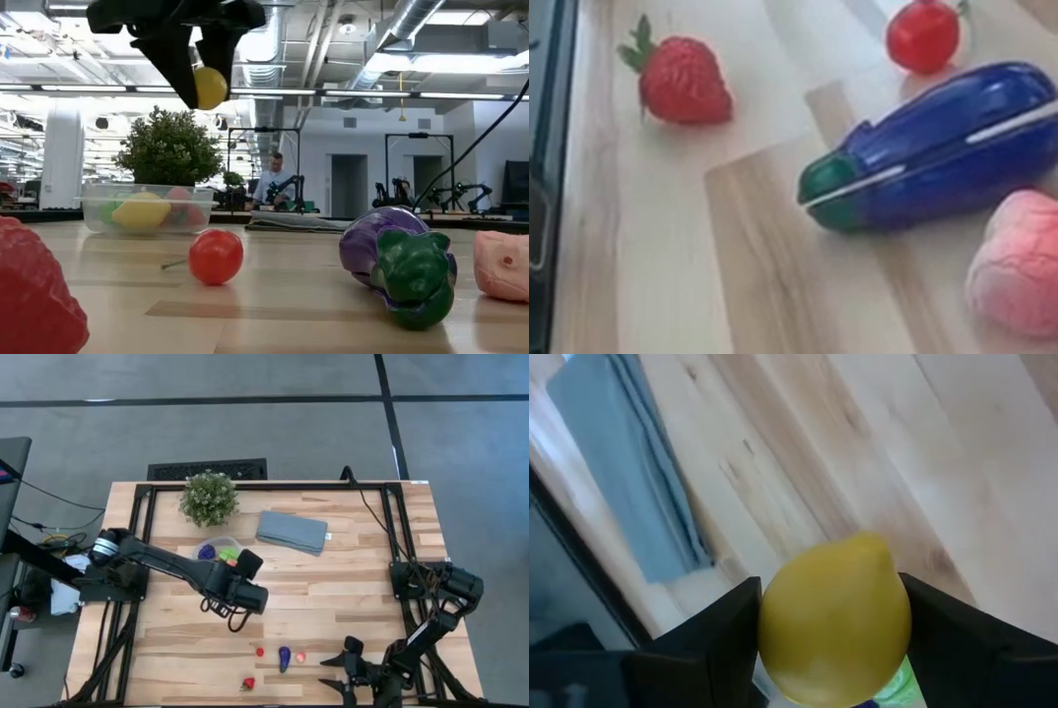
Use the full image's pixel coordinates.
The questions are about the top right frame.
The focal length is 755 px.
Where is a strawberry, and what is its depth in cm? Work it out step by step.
Location: (680, 79)
Endpoints: (638, 91), (712, 56)
Apparent size = √((712 − 638)² + (91 − 56)²) = 82 px
Real size ≈ 3.0 cm
Depth = focal length × real size ÷ apparent size = 755 × 3.0 ÷ 82 = 27.6 cm
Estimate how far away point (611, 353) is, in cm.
21.0
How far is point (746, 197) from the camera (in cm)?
24.4
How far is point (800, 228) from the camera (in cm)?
22.3
